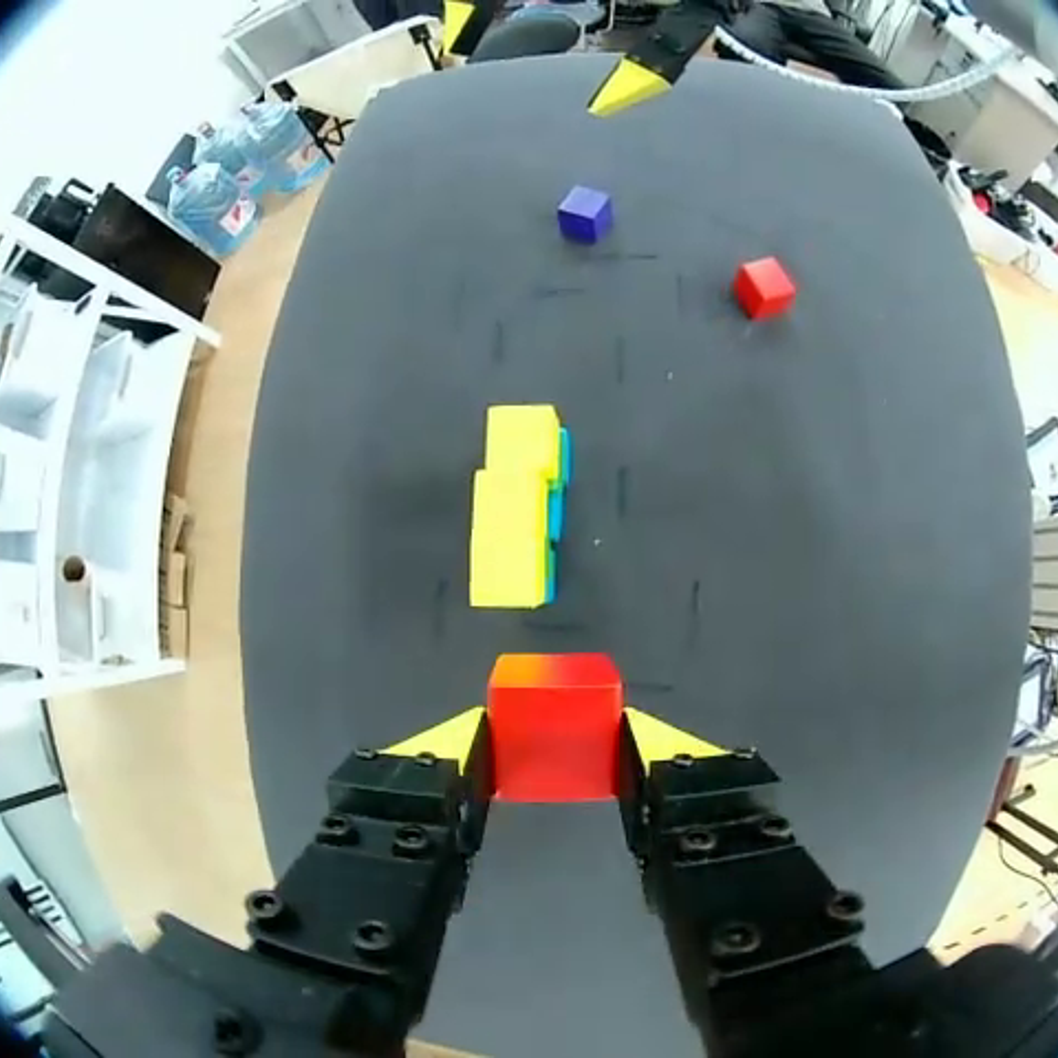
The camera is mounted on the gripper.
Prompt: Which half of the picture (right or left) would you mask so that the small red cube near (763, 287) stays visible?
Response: left

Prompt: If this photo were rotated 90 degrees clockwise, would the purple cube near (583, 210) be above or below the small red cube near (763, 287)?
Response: above

